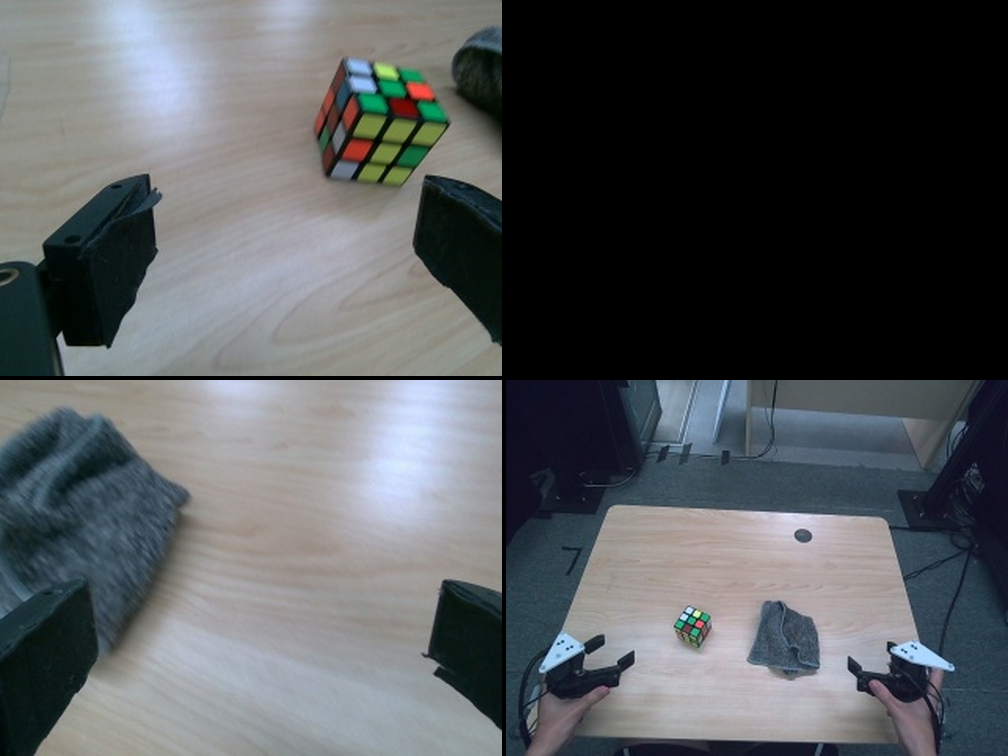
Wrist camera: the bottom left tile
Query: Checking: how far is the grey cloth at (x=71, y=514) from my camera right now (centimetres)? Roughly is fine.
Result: 20 cm, roughly.
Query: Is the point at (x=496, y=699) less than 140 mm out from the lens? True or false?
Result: True
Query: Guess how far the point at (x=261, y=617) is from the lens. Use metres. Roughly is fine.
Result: The camera is 0.19 m from the point at (x=261, y=617).
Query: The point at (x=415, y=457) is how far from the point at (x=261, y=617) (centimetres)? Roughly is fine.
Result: About 18 cm, straight-line.
